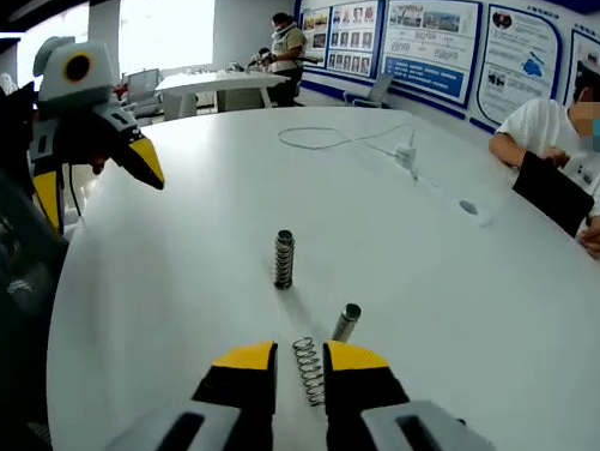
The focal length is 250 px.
Input: Based on this photo, what's the distance between the loose spring at (x=308, y=371) and the spot at (x=367, y=64) in inches? Round it.
Output: 130 inches.
Input: Ranking the loose spring at (x=308, y=371) and the spot at (x=127, y=292) by distance from the camera, which comes out farther?
Output: The spot at (x=127, y=292).
Input: How far away does the spot at (x=367, y=64) sit from the point where this was shot in inches? Round it.
Output: 101 inches.
Input: Check whether the distance from the camera to the spot at (x=141, y=140) exceeds 4 inches. Return a boolean.
Output: True
Input: Please report the distance between the lens and the spot at (x=305, y=102). [inches] Round it.
Output: 163 inches.
Input: camera to the spot at (x=219, y=25) distance pls
[inches] Round it.
Output: 126 inches.
Input: How far is the spot at (x=380, y=296) from where the picture was taken in inches? Round it.
Output: 9 inches.
Input: What distance is the spot at (x=479, y=268) from the camera at in inches? Round it.
Output: 10 inches.
